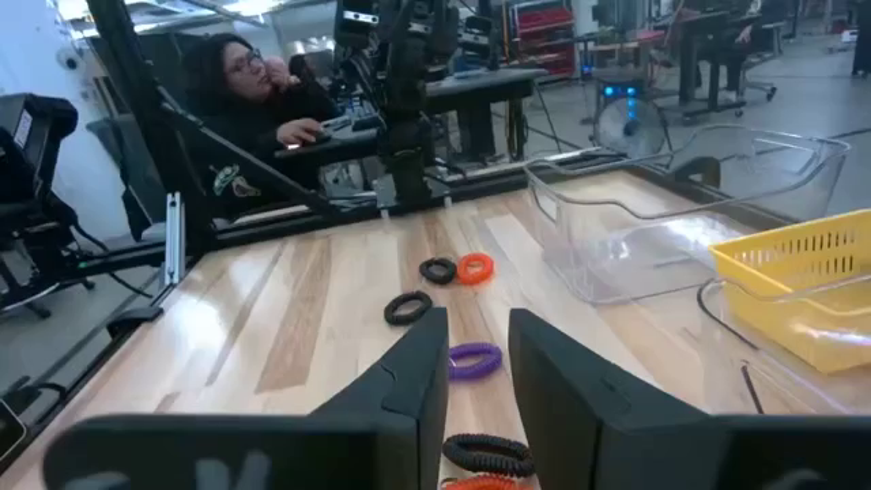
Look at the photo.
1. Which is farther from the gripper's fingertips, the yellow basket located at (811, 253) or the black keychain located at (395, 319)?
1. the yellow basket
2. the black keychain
1
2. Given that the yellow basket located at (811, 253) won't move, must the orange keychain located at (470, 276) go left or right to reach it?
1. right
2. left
1
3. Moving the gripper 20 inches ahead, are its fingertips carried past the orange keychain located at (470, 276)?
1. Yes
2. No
1
